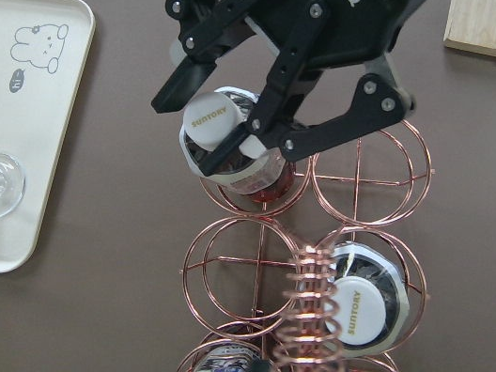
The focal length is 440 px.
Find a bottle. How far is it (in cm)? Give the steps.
Position in the image: (372, 297)
Opposite edges: (368, 247), (373, 354)
Span in the image = sqrt((373 - 368)**2 + (354 - 247)**2) = 107 px
True span ~ 6.7 cm
Distance from the camera = focal length * true span / span in the image = 440 * 6.7 / 107 = 27.6 cm
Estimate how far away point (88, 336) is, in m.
0.431
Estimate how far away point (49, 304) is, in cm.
44.1
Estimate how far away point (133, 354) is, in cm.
42.4
